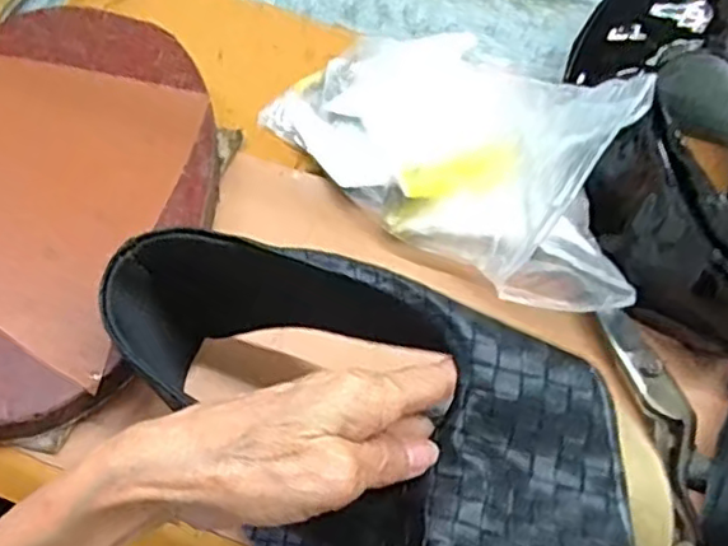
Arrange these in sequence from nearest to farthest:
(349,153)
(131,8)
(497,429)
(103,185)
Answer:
(497,429) < (103,185) < (349,153) < (131,8)

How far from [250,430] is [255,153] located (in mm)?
295

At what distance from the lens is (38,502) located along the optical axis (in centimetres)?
21.9

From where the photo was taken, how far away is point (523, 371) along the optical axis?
0.294 m

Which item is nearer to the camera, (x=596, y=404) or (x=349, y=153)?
(x=596, y=404)

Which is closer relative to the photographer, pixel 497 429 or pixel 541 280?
pixel 497 429

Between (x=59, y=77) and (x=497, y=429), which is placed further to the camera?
(x=59, y=77)

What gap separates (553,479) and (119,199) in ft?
0.930

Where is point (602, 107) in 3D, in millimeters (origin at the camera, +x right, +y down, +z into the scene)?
(115, -82, 421)

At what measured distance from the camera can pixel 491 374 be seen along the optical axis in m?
0.292

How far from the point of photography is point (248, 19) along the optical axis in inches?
22.30

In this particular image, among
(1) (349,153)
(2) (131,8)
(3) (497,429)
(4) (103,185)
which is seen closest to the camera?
(3) (497,429)

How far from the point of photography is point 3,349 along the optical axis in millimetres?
356

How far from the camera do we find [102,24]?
0.500 m

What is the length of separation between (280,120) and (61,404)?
250 millimetres

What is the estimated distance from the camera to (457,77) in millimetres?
509

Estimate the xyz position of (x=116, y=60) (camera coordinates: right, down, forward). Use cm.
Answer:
(-16.7, -14.1, 48.3)

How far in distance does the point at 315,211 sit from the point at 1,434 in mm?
233

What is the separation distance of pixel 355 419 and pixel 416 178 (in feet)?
0.787

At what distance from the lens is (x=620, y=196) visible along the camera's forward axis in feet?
1.628

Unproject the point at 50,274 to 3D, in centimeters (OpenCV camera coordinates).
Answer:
(-17.7, 0.0, 38.8)

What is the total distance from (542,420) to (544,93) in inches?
9.35

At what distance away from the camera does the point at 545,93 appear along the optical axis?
1.528ft
